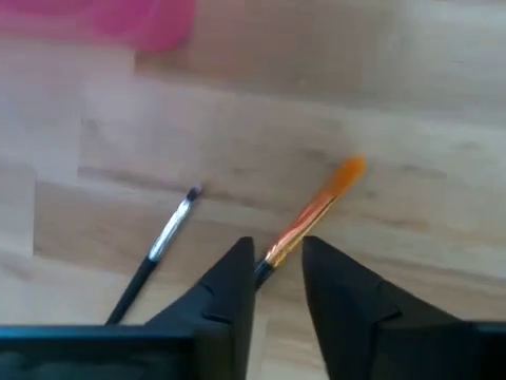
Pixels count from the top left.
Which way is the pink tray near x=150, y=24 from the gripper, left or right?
Easy: left.
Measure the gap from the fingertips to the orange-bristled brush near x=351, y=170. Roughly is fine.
0.05 meters in a straight line.
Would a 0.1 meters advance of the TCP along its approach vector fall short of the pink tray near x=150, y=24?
No.
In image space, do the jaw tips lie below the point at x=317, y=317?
No.
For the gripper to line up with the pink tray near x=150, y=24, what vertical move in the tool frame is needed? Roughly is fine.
Estimate: 0.07 meters up.
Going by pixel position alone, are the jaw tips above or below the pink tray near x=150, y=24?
In the 2D image, the jaw tips are below the pink tray near x=150, y=24.
